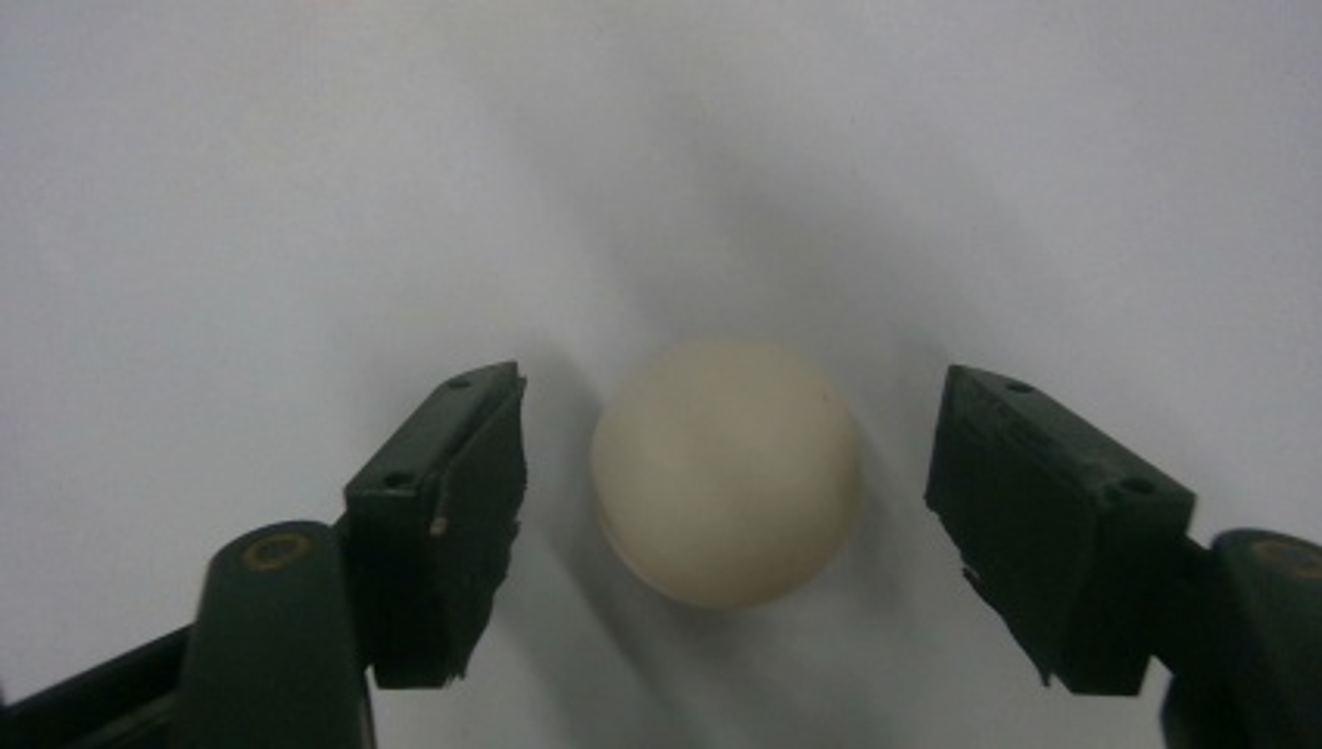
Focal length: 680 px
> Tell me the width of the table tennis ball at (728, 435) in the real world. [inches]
1.5
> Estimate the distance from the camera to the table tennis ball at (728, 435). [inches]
3.5
